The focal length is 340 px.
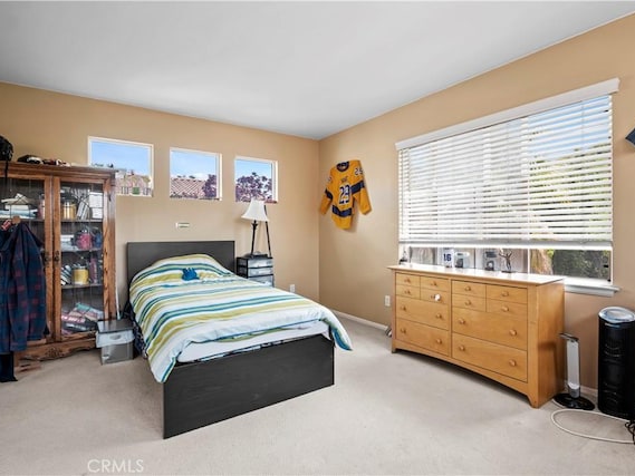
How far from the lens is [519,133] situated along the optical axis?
2882 mm

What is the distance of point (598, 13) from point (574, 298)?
1984 mm

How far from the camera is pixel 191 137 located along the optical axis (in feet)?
14.3

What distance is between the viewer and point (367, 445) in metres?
1.93

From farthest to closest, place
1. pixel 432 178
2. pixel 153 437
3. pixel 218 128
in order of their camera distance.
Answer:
1. pixel 218 128
2. pixel 432 178
3. pixel 153 437

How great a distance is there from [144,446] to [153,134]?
3.39 metres

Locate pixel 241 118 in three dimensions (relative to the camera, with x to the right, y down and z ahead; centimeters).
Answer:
(-98, -154, 441)

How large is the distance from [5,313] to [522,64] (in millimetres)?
4730

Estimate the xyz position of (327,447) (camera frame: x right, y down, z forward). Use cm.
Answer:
(6, 118, 192)

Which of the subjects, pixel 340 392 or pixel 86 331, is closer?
pixel 340 392

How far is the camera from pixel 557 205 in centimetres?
265

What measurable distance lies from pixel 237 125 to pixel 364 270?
8.62 ft

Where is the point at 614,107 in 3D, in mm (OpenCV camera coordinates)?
(2060, -906, 2337)

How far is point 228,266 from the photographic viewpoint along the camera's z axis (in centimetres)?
458

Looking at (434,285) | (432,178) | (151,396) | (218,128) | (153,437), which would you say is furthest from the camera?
(218,128)

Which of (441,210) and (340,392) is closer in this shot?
(340,392)

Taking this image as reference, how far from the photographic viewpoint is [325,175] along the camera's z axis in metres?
5.27

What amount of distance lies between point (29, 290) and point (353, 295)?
3.47m

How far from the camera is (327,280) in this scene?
17.1 ft

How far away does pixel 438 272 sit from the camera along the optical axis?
2984 millimetres

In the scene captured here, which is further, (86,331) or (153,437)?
(86,331)

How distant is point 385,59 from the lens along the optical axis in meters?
2.88

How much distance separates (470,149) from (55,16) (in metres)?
3.45
